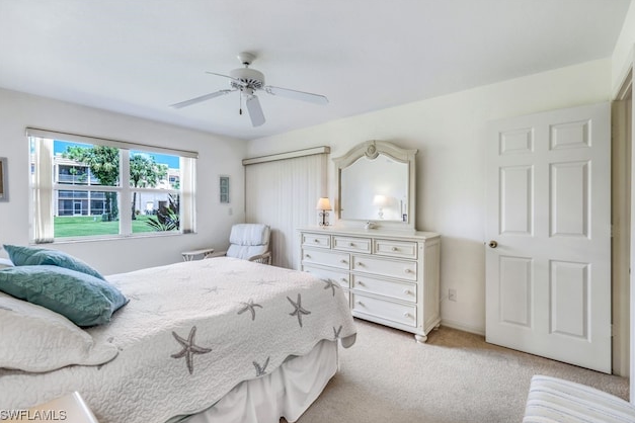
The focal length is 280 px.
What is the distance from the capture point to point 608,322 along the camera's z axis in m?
2.07

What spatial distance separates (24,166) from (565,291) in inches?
204

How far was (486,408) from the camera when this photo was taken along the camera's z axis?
1.74m

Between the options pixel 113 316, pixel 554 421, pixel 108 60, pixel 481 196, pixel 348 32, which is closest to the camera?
pixel 554 421

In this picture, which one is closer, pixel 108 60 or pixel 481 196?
pixel 108 60

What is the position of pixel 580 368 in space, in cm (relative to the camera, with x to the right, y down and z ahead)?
(203, 122, 215)

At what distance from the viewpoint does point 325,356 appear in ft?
6.34

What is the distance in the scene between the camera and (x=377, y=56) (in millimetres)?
2169

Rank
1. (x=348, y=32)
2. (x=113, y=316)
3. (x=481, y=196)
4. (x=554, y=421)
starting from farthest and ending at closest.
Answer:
(x=481, y=196) > (x=348, y=32) > (x=113, y=316) > (x=554, y=421)

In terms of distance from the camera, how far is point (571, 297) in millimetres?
2206

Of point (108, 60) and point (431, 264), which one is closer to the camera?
point (108, 60)

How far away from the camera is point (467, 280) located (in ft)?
9.20

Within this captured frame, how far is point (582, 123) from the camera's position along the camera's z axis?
2.15 metres

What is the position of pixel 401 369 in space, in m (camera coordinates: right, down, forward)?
(0.65, 1.22, 2.17)

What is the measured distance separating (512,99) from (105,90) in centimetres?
391

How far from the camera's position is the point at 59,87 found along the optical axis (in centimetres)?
276

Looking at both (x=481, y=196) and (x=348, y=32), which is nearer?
(x=348, y=32)

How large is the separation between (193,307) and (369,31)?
6.62ft

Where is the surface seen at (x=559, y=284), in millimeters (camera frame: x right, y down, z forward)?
(1960, 595, 2255)

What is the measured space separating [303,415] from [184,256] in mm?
2992

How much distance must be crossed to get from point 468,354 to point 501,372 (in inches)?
11.3

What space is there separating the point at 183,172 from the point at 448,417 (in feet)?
13.7

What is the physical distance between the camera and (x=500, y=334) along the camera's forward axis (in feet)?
8.21
